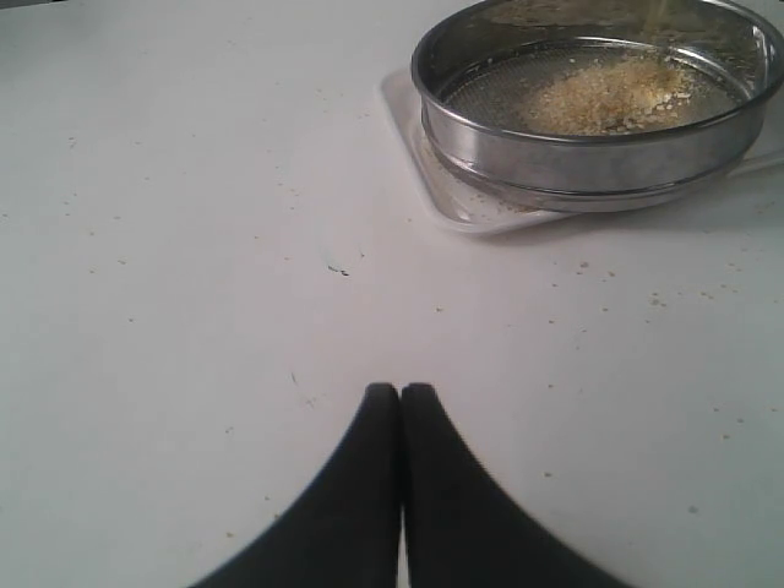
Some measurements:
the white tray at <426, 183> from gripper fingertips = 26cm
remaining stroke from the gripper tips to the sieve at <588, 152> = 19cm
hand lateral shift for the sieve at <588, 152> = 9cm to the right
hand-cam up/down offset from the gripper axis to the sieve at <588, 152> = 2cm up
